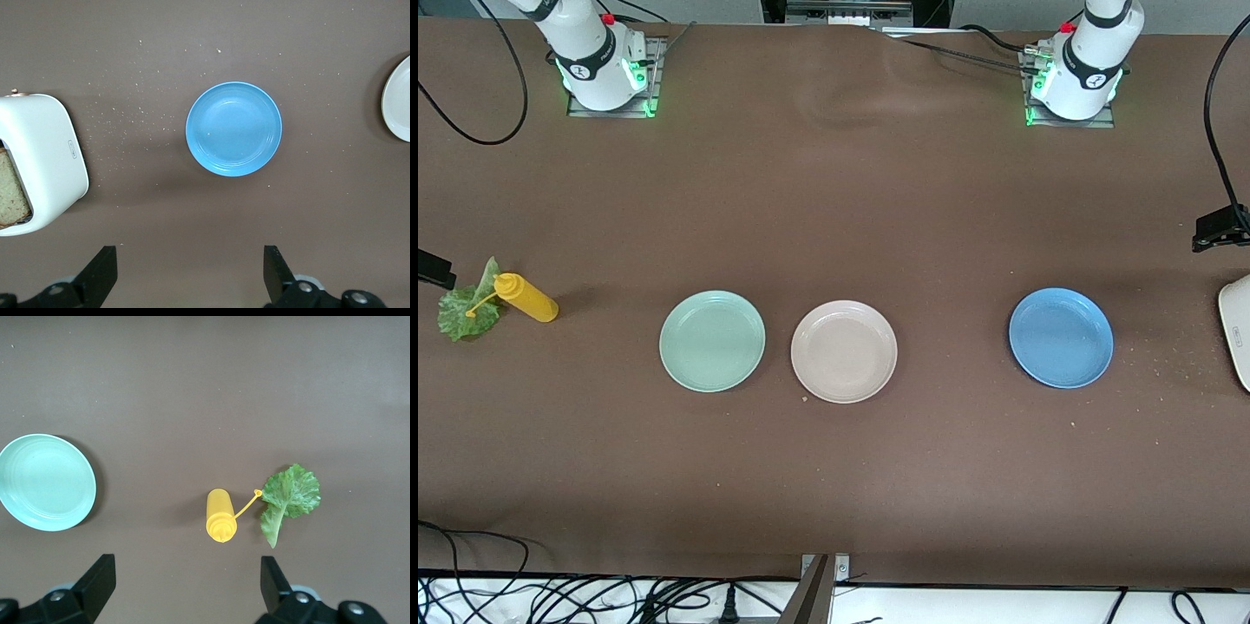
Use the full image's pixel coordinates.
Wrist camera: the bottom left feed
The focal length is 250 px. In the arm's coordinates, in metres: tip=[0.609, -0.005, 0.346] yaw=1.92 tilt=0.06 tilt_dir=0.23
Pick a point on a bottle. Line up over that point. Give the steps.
Bottle: at (219, 516)
Spot straight below the gripper: (200, 470)
Offset right in the image ≈ 0.030 m
Offset up in the image ≈ -0.046 m
Image right, in the arm's axes = (cos(yaw), sin(yaw)) = (cos(1.92), sin(1.92)) = (-0.342, 0.940)
Image up, in the arm's axes = (-sin(yaw), cos(yaw)) = (-0.940, -0.342)
Move = offset right · image right + offset up · image up = 0.030 · (-0.342, 0.940) + (-0.046) · (-0.940, -0.342) = (0.033, 0.044) m
Target = tip + move = (0.609, -0.005) + (0.033, 0.044) = (0.642, 0.039) m
Length of the move = √(0.033² + 0.044²) = 0.055 m
Lined up before the move (within 0.02 m)? 0.055 ≥ 0.02, so no
